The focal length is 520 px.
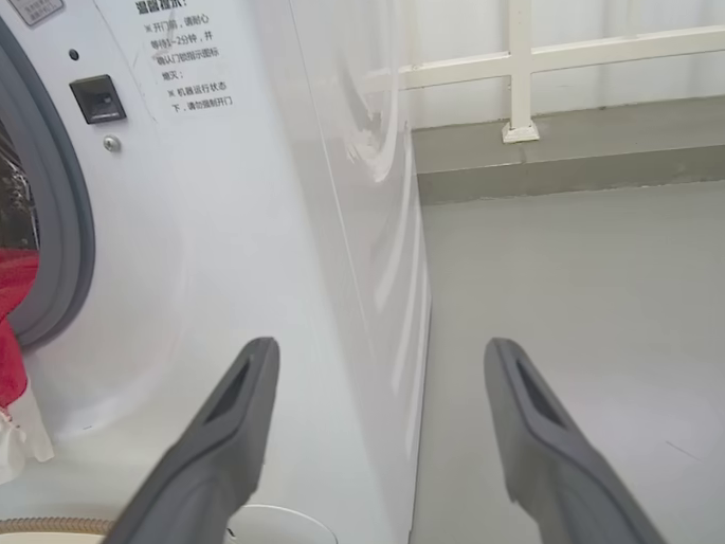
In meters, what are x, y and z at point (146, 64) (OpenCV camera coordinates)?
(-0.092, -0.088, 0.226)

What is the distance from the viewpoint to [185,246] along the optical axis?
27.9 cm

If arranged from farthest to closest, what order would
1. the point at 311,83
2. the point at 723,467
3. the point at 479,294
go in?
the point at 479,294
the point at 723,467
the point at 311,83

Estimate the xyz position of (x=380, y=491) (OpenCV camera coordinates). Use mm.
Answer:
(13, 168, 385)

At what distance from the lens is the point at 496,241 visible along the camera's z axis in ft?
3.124

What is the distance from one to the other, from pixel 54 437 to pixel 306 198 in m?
0.316

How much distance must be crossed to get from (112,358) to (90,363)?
2.3 cm

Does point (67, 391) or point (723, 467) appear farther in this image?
point (723, 467)

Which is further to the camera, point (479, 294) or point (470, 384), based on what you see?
point (479, 294)

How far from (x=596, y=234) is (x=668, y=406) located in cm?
39.6

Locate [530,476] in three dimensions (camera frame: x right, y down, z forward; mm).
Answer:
(27, 33, 80)

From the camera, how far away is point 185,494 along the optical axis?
0.218ft

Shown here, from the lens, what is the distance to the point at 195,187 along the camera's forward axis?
0.837ft

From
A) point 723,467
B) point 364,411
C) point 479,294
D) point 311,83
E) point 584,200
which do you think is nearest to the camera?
point 311,83

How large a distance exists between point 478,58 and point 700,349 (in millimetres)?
705

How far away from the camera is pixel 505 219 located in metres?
1.012

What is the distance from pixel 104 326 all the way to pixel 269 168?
0.188 meters

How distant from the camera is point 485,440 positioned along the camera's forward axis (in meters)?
0.595

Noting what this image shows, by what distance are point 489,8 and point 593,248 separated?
1.753ft

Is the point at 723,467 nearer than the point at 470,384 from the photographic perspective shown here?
Yes

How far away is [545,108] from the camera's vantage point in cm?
124.3

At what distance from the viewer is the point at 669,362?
63.9cm

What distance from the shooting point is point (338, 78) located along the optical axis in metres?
0.326
